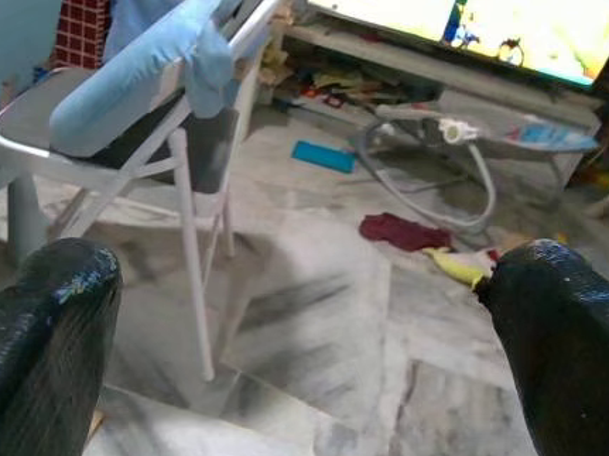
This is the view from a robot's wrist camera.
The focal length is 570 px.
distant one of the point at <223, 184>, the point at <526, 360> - the point at <223, 184>
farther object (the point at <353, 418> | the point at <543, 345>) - the point at <353, 418>
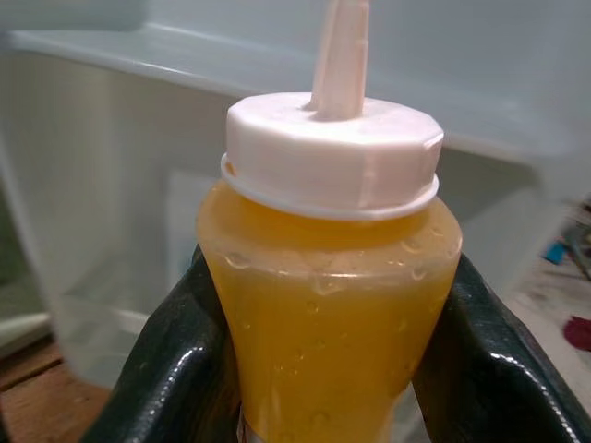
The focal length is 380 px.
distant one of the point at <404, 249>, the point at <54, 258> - the point at <54, 258>
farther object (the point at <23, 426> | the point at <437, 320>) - the point at <23, 426>
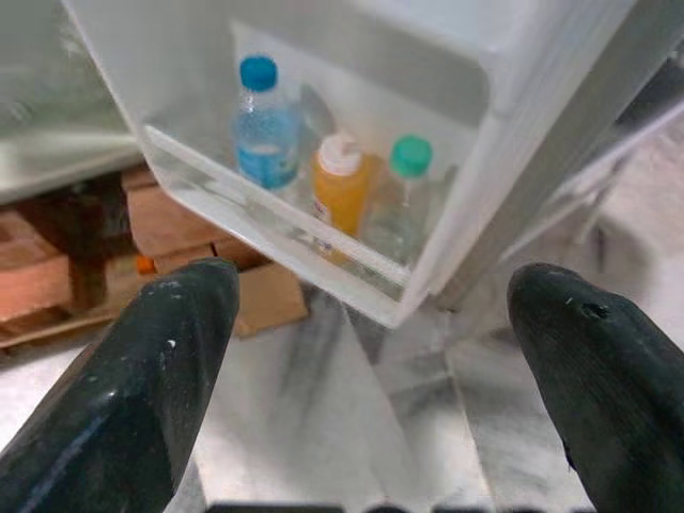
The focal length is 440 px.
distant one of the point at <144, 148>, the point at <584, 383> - the point at <144, 148>
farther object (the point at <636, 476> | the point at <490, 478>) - the point at <490, 478>
